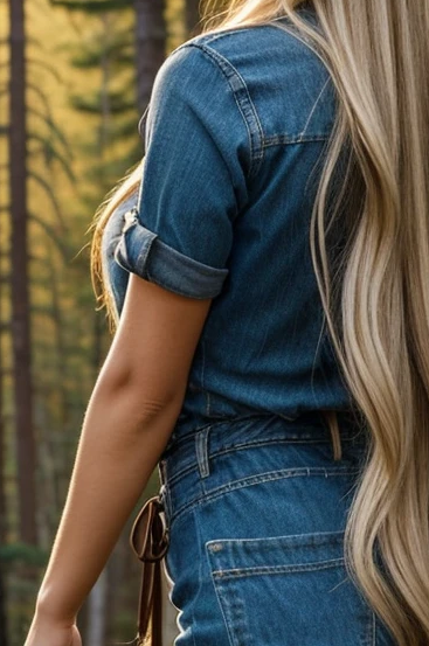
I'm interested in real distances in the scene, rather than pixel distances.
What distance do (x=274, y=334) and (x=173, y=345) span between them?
0.53 feet

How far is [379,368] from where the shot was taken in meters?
1.84

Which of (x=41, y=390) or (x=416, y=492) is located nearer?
(x=416, y=492)

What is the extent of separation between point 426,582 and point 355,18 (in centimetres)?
84

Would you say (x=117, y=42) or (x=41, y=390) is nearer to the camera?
(x=117, y=42)

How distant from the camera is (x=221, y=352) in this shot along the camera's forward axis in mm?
1867

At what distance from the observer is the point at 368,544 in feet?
5.93

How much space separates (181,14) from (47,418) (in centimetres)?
1663

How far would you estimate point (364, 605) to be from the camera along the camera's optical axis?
1.81 metres

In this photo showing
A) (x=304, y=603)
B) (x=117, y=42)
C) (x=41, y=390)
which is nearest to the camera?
(x=304, y=603)

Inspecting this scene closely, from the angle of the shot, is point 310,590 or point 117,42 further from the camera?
point 117,42

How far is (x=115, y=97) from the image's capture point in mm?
17682

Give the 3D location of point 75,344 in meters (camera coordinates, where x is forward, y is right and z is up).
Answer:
(32.91, -3.62, -0.54)

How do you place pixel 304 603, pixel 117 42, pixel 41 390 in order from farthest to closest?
1. pixel 41 390
2. pixel 117 42
3. pixel 304 603

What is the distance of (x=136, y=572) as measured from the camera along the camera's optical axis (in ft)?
60.1

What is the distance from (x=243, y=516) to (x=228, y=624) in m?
0.15

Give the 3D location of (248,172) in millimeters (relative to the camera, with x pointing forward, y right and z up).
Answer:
(1803, 49, 217)

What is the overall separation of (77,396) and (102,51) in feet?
37.5

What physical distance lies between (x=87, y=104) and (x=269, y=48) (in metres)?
16.5

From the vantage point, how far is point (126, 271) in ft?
6.55

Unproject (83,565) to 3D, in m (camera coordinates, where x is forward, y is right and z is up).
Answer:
(1.87, -0.19, -0.36)

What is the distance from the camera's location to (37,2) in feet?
60.7

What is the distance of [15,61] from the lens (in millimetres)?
18230
